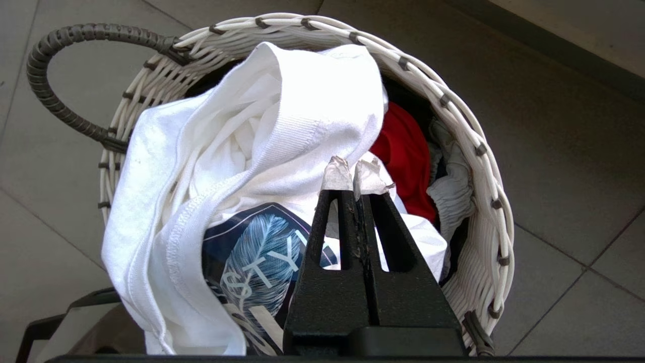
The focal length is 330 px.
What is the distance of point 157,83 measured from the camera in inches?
12.09

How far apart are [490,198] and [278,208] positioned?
0.144 meters

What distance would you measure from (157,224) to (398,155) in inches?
6.82

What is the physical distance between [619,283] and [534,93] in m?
0.313

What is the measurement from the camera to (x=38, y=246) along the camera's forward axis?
0.893 m

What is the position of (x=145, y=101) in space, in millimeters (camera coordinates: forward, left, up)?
(312, 170, 77)

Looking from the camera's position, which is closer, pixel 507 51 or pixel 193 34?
pixel 193 34

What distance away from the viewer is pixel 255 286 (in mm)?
160

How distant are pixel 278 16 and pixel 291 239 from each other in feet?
0.581

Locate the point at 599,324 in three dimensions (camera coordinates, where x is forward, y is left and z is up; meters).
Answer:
(0.509, -0.427, -0.220)

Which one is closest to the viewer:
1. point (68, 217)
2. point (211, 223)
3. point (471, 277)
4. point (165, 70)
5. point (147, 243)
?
point (211, 223)

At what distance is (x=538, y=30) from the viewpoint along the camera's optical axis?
1.379 ft

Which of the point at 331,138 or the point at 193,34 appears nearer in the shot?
the point at 331,138

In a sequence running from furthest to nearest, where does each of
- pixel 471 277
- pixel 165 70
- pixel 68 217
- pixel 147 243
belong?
1. pixel 68 217
2. pixel 165 70
3. pixel 471 277
4. pixel 147 243

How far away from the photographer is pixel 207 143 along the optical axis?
0.650 feet

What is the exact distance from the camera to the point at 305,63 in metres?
0.148

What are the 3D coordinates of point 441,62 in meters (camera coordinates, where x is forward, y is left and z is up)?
(0.520, -0.184, 0.189)

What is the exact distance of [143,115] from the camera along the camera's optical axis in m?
0.237

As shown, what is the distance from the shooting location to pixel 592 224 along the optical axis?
19.48 inches

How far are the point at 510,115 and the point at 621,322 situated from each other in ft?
1.169

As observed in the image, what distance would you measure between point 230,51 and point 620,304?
25.37 inches

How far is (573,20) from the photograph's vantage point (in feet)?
1.279

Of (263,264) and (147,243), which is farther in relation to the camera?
(147,243)
